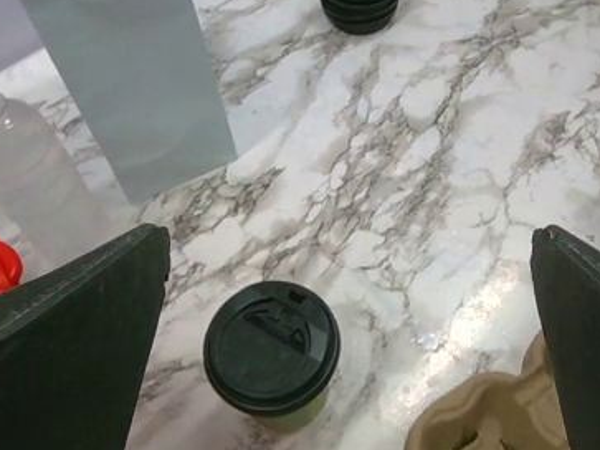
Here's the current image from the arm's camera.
remaining gripper advance to the lid at 273,339?
[A] 18.4 centimeters
[B] 9.8 centimeters
B
Which way should the end effector shift to line up with the lid at 273,339, left or right?
[A] left
[B] right
A
